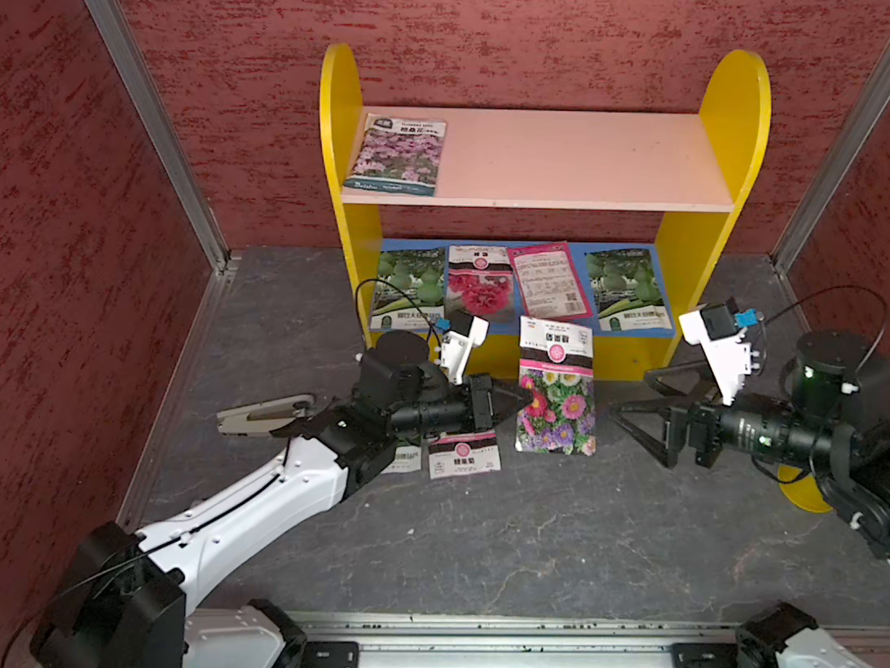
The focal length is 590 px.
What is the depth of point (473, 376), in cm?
67.1
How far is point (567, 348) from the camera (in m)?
0.782
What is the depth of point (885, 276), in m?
0.982
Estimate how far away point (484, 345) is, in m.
0.724
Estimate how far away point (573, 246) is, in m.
1.047
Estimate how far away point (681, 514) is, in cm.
89.7
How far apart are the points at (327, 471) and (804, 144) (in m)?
1.004
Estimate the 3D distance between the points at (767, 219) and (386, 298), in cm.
79.4
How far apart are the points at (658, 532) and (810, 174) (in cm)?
73.0
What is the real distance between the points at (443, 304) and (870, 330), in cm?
73.1
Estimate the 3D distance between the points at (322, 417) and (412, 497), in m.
0.349
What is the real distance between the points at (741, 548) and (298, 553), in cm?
64.7
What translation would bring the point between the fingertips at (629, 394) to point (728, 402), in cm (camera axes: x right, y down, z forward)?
7.0, -0.4, -7.9
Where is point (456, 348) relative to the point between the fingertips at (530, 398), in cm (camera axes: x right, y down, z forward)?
-9.2, -6.4, -2.6
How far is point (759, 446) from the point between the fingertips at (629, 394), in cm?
13.7
